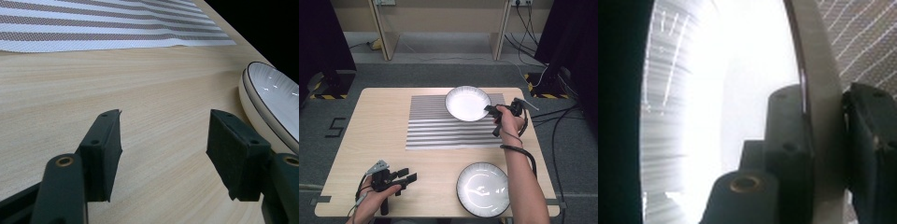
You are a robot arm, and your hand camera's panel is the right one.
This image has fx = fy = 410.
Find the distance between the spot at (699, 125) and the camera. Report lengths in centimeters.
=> It's 23.6 centimeters away.
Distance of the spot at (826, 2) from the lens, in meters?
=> The spot at (826, 2) sits about 0.295 meters away.
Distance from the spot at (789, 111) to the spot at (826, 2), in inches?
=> The distance is about 8.8 inches.
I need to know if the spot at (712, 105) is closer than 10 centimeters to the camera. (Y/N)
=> N
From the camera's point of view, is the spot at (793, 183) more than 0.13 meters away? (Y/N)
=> N
